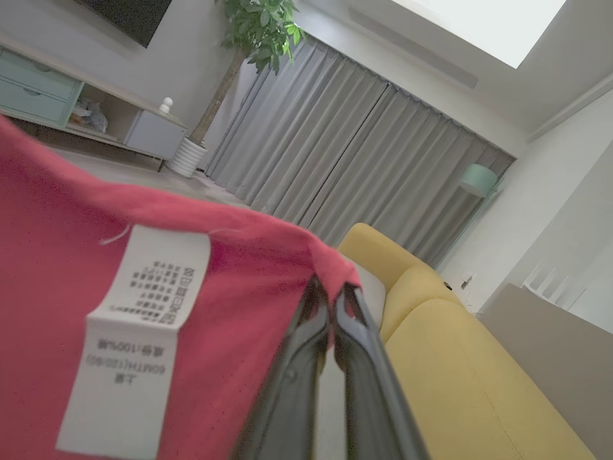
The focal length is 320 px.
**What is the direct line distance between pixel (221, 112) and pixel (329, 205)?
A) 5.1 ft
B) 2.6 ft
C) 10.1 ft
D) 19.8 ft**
A)

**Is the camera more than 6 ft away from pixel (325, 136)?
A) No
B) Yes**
B)

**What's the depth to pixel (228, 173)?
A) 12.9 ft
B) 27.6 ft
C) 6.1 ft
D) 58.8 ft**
A)

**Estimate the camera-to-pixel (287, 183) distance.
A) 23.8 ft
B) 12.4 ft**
B)

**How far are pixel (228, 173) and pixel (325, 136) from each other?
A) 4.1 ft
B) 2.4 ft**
A)

